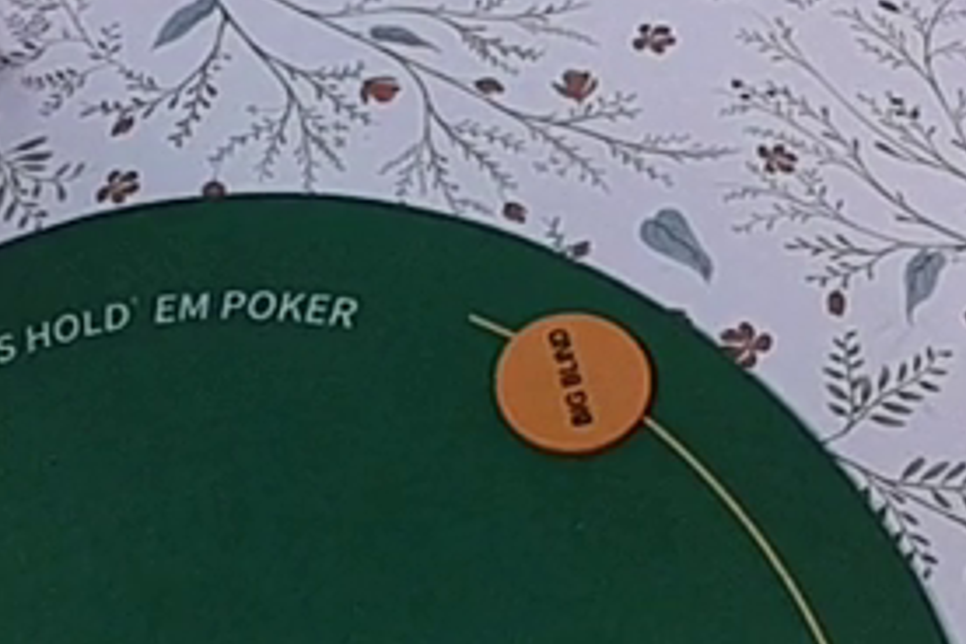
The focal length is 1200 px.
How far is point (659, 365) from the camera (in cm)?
37.6
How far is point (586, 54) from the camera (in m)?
0.44
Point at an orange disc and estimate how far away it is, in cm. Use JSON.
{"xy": [575, 376], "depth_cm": 37.2}
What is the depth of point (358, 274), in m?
0.40
